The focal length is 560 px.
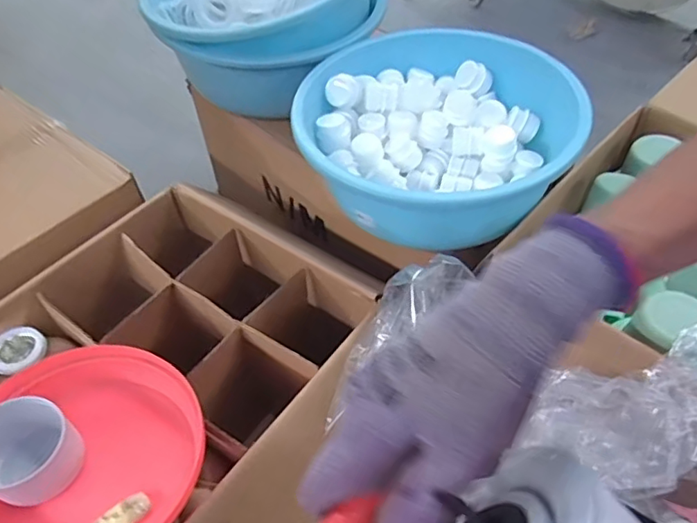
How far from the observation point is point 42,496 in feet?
1.737

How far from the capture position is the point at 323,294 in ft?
2.443

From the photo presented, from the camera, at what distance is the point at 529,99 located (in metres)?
0.787

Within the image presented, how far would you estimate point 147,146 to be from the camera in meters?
1.421

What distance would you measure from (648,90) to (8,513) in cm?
149.9

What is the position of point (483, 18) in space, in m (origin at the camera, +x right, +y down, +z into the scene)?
(0.423, -0.742, 1.760)

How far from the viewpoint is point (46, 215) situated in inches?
31.32

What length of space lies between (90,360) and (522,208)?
1.635 ft

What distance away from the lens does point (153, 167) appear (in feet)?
4.487

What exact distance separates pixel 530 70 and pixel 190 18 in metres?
0.512

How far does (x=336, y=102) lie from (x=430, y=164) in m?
0.153

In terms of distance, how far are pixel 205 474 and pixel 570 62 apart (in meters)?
1.384

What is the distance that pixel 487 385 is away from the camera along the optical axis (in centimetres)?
19.9

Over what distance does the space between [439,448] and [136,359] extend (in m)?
0.463

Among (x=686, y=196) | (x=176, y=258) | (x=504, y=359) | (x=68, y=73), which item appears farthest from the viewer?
(x=68, y=73)

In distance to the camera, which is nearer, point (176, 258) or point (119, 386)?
point (119, 386)

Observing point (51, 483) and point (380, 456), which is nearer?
point (380, 456)

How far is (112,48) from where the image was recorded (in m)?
1.589

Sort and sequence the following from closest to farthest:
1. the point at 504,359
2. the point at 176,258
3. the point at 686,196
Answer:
the point at 504,359
the point at 686,196
the point at 176,258

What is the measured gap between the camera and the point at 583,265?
0.202m

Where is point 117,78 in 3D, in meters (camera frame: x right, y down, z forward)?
(-0.597, -0.470, 1.543)

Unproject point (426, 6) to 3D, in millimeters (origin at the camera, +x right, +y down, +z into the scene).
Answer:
(239, -752, 1717)

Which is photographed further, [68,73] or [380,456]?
[68,73]
